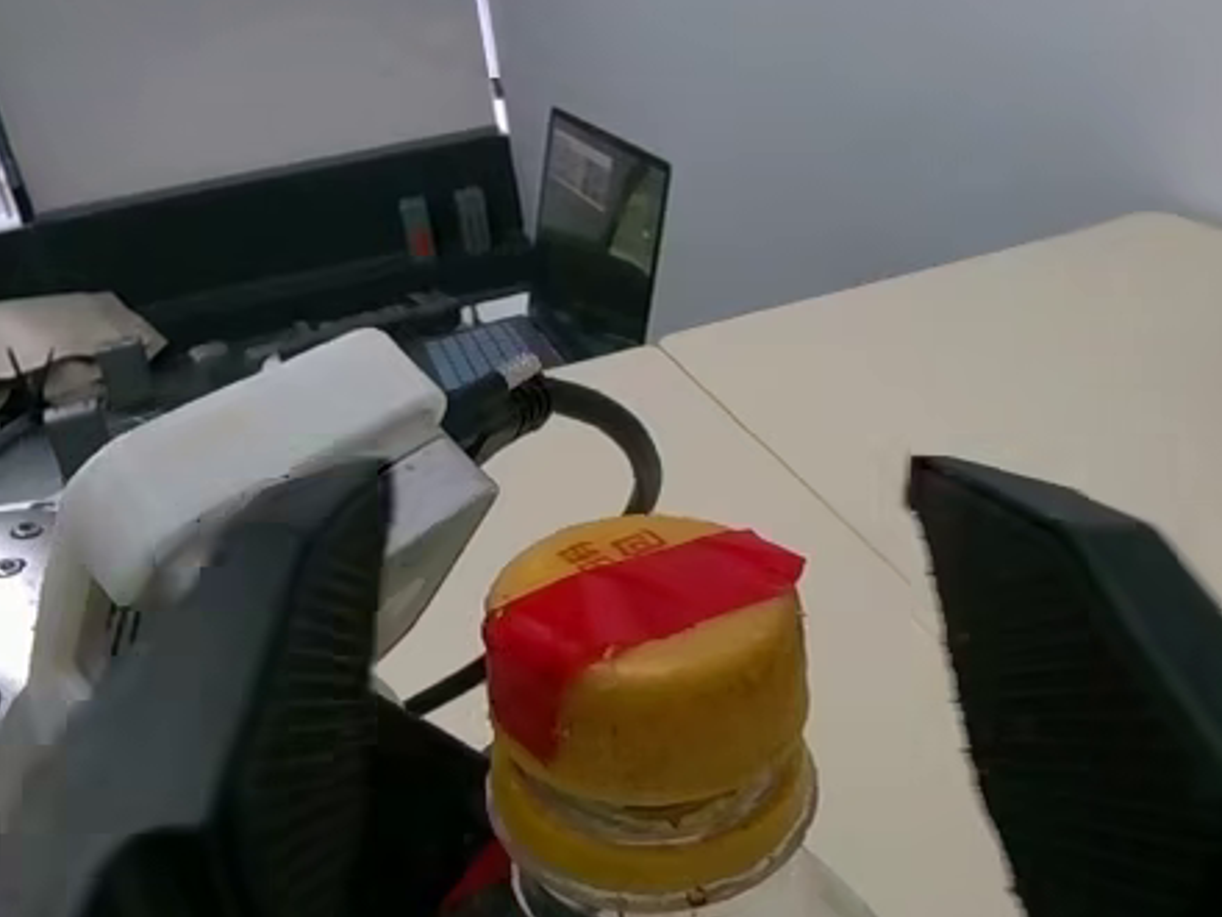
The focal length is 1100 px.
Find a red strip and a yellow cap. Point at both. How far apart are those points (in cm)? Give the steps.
Red strip: at (595, 612), depth ≈ 8.0 cm
Yellow cap: at (687, 721), depth ≈ 7.7 cm
Offset across the image ≈ 0.9 cm
Depth offset = 8.0 - 7.7 = 0.3 cm
Total distance = sqrt(offset across the image^2 + depth offset^2) = sqrt(0.9^2 + 0.3^2) = 0.9 cm
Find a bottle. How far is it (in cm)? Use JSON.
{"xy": [651, 910], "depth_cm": 8.6}
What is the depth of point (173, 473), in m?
0.104
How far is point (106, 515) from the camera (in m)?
0.100
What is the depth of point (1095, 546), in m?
0.076
